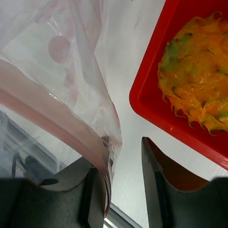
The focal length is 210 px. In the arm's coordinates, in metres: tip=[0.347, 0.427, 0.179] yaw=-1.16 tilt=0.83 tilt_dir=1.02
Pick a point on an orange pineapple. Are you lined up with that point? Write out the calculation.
Orange pineapple: pixel (217, 84)
Spot straight below the gripper: (171, 114)
Error right in the picture: about 0.048 m
Error up in the picture: about 0.037 m
Picture right, in the arm's axes = (cos(yaw), sin(yaw)) = (cos(-1.16), sin(-1.16)) = (0.399, -0.917)
Picture up, in the arm's axes = (-sin(yaw), cos(yaw)) = (0.917, 0.399)
Move = error right * picture right + error up * picture up = 0.048 * (0.399, -0.917) + 0.037 * (0.917, 0.399) = (0.053, -0.029) m
New position = tip + move = (0.347, 0.427) + (0.053, -0.029) = (0.400, 0.398) m
Distance to move = sqrt(0.053^2 + (-0.029)^2) = 0.060 m
Lined up (within 0.02 m)? 0.060 >= 0.02, so no
